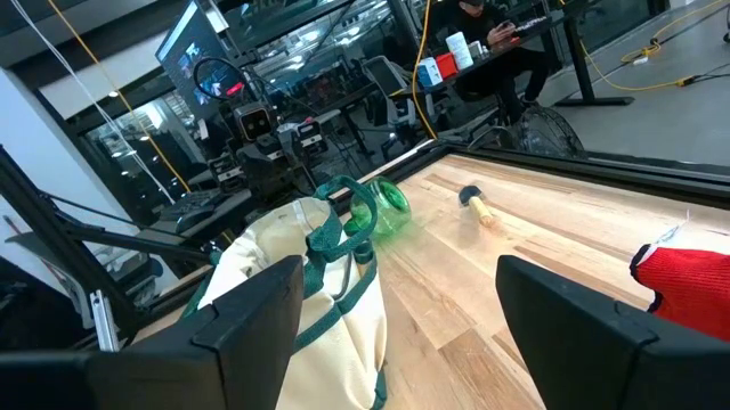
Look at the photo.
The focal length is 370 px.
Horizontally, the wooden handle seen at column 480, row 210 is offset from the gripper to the right.
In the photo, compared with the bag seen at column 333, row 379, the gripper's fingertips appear higher.
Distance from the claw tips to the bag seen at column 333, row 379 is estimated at 191 millimeters.
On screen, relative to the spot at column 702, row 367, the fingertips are higher.
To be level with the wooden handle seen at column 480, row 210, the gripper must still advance 362 millimeters.
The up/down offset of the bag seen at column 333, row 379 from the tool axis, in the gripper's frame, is 154 millimeters down.
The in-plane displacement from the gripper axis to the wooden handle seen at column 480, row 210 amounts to 135 millimeters right and 122 millimeters down.
